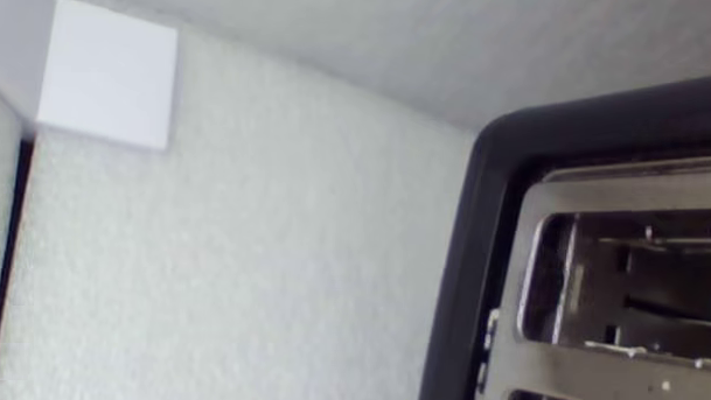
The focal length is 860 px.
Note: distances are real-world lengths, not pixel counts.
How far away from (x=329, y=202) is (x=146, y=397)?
0.155 meters

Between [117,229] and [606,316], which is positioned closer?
[606,316]

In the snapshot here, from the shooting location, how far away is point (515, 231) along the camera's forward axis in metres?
0.370

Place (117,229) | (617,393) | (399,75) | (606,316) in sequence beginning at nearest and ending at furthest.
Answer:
(617,393), (606,316), (117,229), (399,75)

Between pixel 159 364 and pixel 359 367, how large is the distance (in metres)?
0.107

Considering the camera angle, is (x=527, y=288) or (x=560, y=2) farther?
(x=560, y=2)

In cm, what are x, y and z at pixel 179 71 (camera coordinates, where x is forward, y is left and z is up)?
(49.6, 9.5, 6.9)

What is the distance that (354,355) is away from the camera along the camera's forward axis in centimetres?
47.3

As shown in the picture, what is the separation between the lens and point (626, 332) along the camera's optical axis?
0.362m

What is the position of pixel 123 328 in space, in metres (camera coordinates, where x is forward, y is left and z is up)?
(0.420, 0.108, -0.061)

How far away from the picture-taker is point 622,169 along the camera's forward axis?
0.333m

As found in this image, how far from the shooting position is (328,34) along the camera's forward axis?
0.508m

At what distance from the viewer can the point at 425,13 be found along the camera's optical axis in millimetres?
486

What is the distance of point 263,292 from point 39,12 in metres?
0.175

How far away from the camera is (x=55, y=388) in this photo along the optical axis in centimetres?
39.6

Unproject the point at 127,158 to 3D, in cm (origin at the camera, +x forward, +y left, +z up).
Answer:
(46.0, 11.5, 2.1)

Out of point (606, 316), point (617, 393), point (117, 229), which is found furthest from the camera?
point (117, 229)

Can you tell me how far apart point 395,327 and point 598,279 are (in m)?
0.161

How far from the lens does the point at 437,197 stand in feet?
1.796

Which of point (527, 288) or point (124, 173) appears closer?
point (527, 288)

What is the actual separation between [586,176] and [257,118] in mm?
222

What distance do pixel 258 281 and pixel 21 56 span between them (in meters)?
0.153

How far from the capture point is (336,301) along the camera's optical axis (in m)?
0.482
